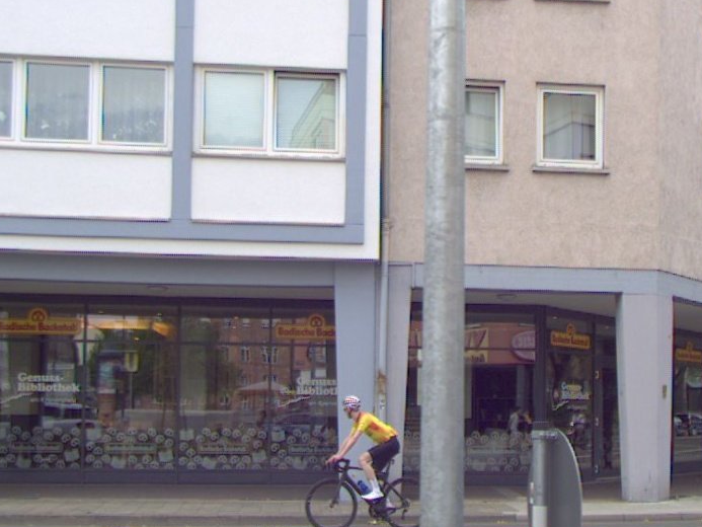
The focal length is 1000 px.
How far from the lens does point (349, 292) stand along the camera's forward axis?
53.3 feet

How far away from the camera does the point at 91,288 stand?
18987mm

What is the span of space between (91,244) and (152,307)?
5794 mm

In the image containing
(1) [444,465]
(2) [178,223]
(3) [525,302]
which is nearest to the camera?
(1) [444,465]

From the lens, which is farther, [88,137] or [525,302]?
[525,302]

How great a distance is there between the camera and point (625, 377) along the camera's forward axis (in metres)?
16.4

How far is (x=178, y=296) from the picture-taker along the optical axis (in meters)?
19.0

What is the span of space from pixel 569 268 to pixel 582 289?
106 cm

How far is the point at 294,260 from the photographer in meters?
16.3

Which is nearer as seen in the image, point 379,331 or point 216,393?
point 379,331

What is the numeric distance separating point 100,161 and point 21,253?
190 centimetres

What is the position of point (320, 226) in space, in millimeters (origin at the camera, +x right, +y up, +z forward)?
(-464, 544, 15868)

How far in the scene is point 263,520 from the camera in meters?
13.2

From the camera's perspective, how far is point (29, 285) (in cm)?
1889

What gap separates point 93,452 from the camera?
1855cm

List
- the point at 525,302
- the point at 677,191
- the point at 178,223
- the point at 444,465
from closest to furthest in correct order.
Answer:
the point at 444,465
the point at 178,223
the point at 677,191
the point at 525,302

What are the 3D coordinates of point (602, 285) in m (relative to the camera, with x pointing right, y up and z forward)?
(4.20, -0.35, 16.55)

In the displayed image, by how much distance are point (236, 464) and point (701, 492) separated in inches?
333

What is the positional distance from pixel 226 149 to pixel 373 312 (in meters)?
3.37

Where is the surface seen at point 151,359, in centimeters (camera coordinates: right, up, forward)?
(-499, -233, 2523)

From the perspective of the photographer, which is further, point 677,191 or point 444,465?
point 677,191

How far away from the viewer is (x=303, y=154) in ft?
52.7

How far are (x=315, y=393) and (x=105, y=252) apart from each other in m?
4.94
